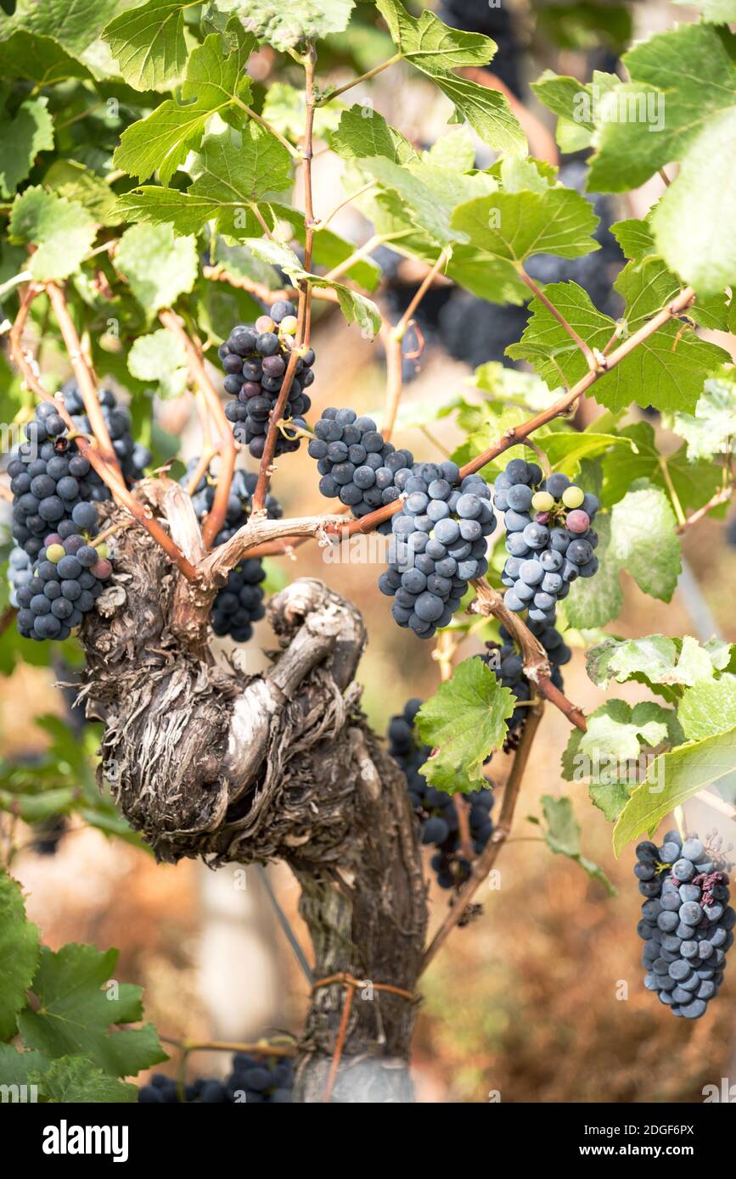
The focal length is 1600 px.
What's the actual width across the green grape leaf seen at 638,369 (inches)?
roughly 4.7 inches
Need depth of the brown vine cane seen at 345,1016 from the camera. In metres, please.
The depth is 1.185 metres.
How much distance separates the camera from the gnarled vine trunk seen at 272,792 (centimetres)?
Its depth is about 106.3 centimetres.
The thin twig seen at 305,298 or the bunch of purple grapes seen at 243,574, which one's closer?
The closer one is the thin twig.
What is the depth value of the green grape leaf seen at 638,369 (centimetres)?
I'd estimate 103.1 centimetres.
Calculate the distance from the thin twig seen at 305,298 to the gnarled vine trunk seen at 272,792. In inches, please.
approx 12.8 inches
